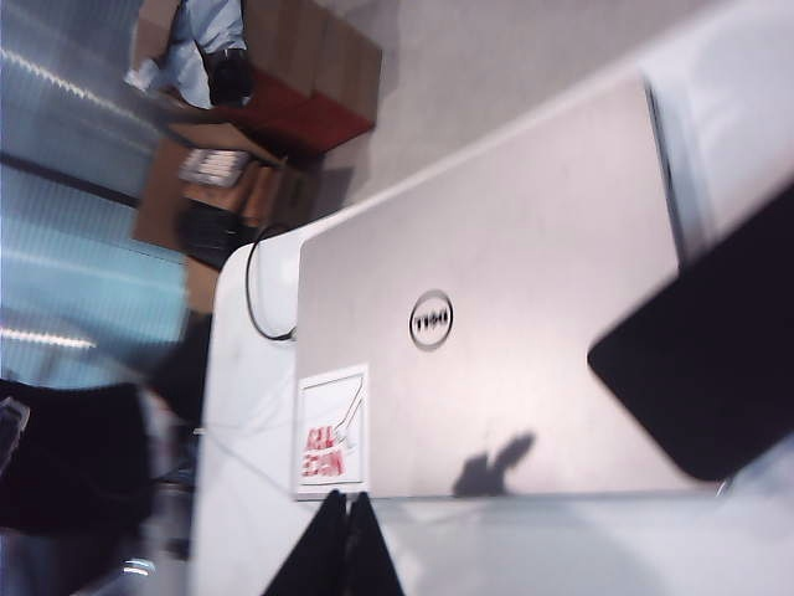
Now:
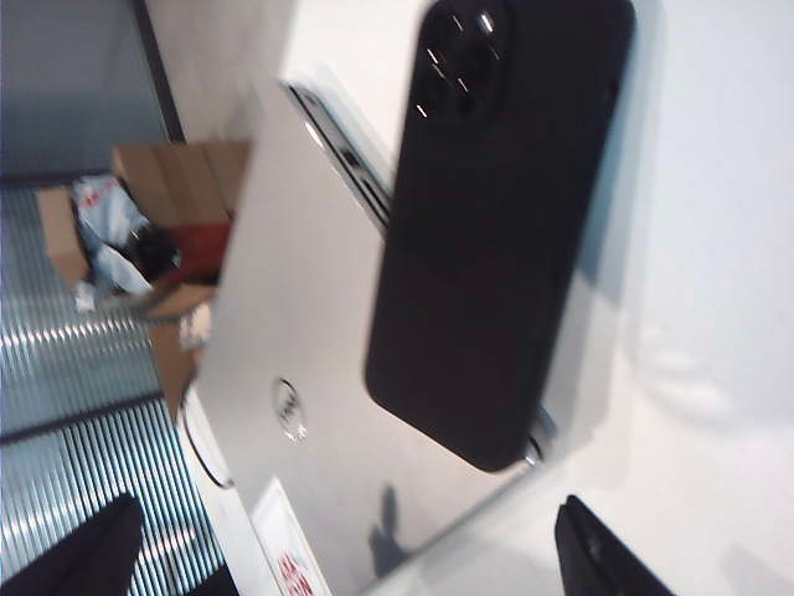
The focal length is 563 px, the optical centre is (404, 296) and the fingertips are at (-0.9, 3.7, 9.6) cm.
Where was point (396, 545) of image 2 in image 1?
[501, 481]
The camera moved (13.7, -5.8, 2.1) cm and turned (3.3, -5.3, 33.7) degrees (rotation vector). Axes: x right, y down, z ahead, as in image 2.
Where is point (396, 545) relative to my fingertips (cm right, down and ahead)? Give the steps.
In image 1: (501, 481)
Lens distortion: small
Corrected for the turn = (501, 481) rotated by (-3.3, 5.3, -33.7) degrees = (656, 417)
Disparity in x = 656 - 396 = 260 px
Pixels from centre = 656 - 404 = 252 px
Depth = (focal length * move right - pixels from centre * move ahead) / disparity = (563 * 13.7 - 252 * 2.1) / 260 = (7713.1 - 529.2) / 260 = 7183.9 / 260 = 27.6 cm
Right of the camera = (x - centre x) * depth / focal length = (396 - 404) * 27.6 / 563 = -0.4 cm
Down from the camera = (y - centre y) * depth / focal length = (545 - 296) * 27.6 / 563 = 12.2 cm
Offset = (right, down, depth) - fingertips = (-0.4, 12.2, 27.6) - (-0.9, 3.7, 9.6) = (0.5, 8.5, 18.0) cm
Would closing now pinch that exact spot? no
